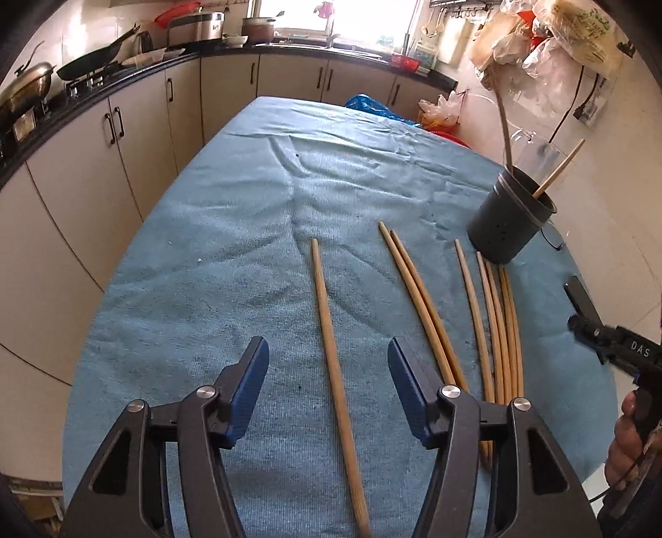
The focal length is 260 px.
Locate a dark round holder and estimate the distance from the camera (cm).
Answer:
(510,219), 21.8 cm

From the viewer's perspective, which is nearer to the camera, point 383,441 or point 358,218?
point 383,441

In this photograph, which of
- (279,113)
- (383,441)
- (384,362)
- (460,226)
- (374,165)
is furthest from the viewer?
(279,113)

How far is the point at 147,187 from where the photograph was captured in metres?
0.888

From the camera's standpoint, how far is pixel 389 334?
183 millimetres

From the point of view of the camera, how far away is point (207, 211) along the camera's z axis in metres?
0.216

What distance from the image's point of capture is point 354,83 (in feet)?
3.510

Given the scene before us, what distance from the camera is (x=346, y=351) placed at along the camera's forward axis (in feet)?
0.555

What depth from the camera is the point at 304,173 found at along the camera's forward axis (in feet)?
0.920

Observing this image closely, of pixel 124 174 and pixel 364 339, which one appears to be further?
pixel 124 174

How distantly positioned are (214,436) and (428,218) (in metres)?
0.290

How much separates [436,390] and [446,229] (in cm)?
24.2

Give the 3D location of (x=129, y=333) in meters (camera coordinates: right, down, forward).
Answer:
(-0.142, 0.041, 0.136)

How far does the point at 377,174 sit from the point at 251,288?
0.754 ft

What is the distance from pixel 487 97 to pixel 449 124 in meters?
0.269

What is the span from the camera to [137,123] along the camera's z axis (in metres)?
0.658

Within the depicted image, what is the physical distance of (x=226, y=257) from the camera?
0.192 meters

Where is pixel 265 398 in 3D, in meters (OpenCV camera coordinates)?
(-0.038, 0.074, 0.139)
